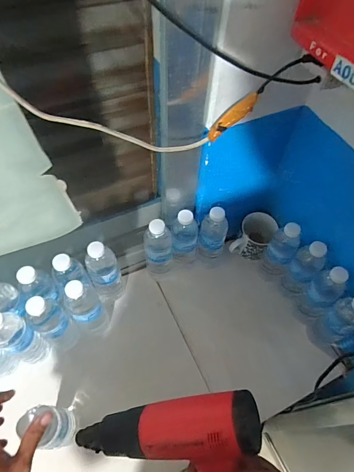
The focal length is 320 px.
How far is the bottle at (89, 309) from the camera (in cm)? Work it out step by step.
Edges: (70, 280), (100, 332)
Physical span ~ 12.1 cm
Span in the image = sqrt((100 - 70)**2 + (332 - 280)**2) = 60 px
Depth = focal length * physical span / span in the image = 320 * 12.1 / 60 = 64.5 cm
